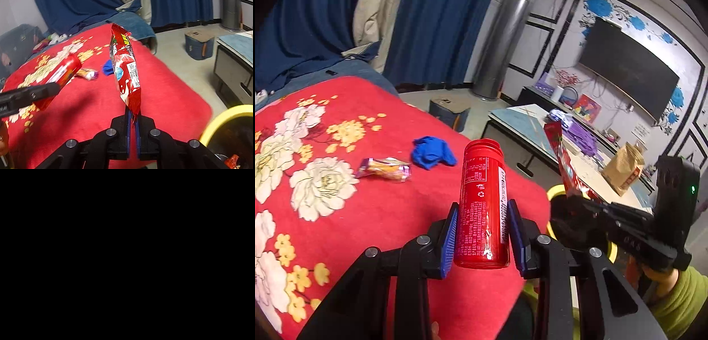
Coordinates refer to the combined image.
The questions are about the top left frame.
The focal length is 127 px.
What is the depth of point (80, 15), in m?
1.465
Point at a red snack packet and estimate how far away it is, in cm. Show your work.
Location: (126, 72)
Edges: (114, 74), (137, 69)
Apparent size = √((137 - 114)² + (74 - 69)²) = 24 px
Real size ≈ 2.3 cm
Depth = focal length × real size / apparent size = 127 × 2.3 / 24 = 12.2 cm
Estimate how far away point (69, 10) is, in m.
1.402
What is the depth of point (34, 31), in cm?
143.2
